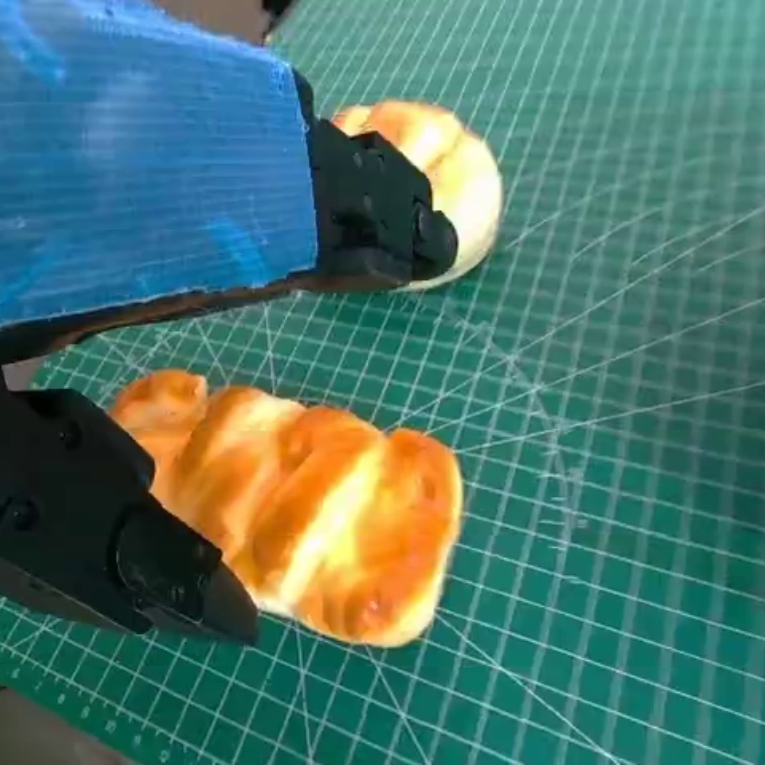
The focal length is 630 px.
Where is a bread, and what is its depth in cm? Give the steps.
Pixel: (427, 134)
Opposite edges: (396, 100), (470, 268)
Apparent size = sqrt((470 - 396)**2 + (268 - 100)**2) = 184 px
Actual size ~ 6.6 cm
Depth = focal length * actual size / apparent size = 630 * 6.6 / 184 = 22.6 cm
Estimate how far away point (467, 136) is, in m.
0.226
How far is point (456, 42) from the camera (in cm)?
31.9
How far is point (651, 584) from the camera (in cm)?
16.7
